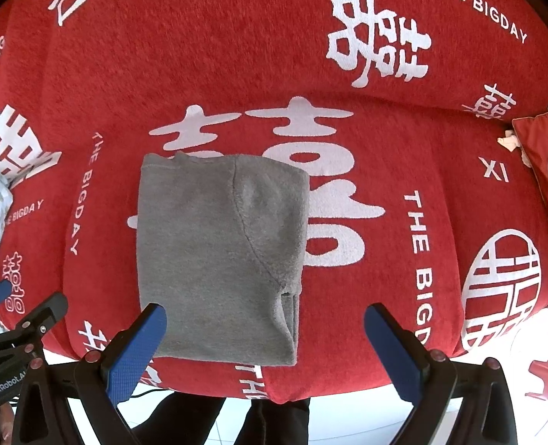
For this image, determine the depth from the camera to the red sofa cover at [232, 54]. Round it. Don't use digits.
Twenty-seven centimetres
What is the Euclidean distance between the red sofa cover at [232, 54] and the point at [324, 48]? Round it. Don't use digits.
Thirteen centimetres
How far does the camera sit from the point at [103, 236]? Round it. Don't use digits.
Thirty-three centimetres
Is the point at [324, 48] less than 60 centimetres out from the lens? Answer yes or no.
Yes
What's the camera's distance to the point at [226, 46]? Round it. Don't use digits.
Twenty-six centimetres
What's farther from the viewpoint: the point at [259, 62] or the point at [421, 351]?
The point at [259, 62]
